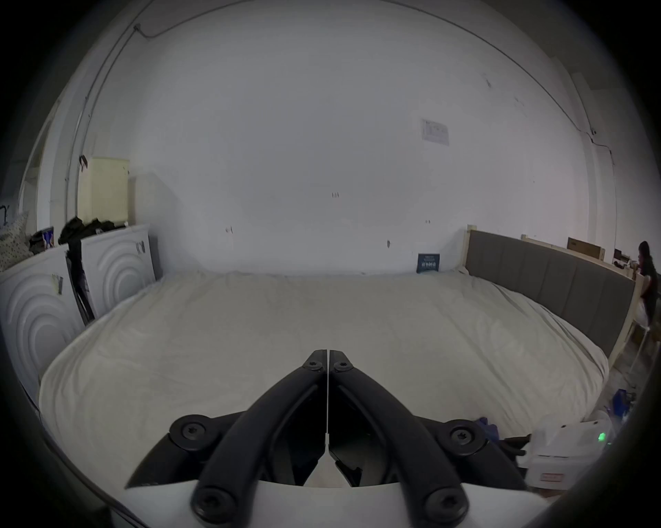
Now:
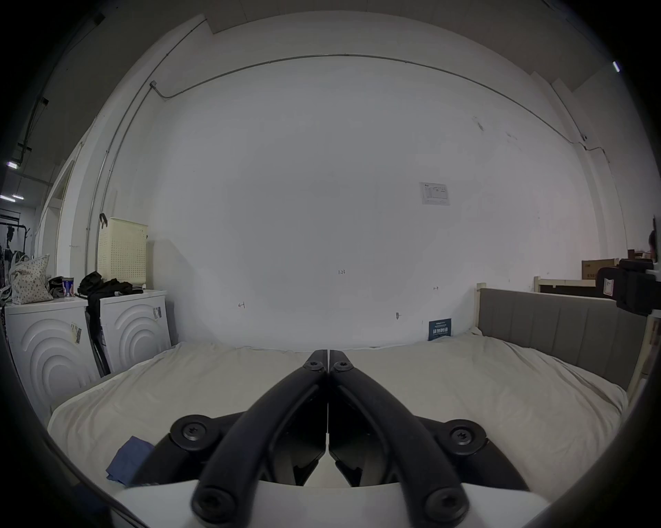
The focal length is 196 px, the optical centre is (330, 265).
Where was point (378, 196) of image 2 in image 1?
[378, 124]
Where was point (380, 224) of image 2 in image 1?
[377, 151]
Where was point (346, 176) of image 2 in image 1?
[346, 102]
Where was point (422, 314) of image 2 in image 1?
[412, 245]
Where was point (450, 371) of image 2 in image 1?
[441, 298]
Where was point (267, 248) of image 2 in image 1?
[258, 169]
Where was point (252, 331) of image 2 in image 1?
[239, 256]
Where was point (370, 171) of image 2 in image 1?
[371, 100]
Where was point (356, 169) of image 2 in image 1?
[357, 96]
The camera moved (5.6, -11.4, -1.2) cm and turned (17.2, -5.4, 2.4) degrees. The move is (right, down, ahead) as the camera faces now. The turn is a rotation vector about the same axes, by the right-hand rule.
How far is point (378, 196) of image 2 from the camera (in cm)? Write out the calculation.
In image 1: (378, 124)
Lens distortion: too large to triangulate
Depth by eye ≈ 117.7 cm
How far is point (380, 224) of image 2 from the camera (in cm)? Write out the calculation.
In image 1: (377, 151)
Lens distortion: too large to triangulate
Depth by eye ≈ 117.1 cm
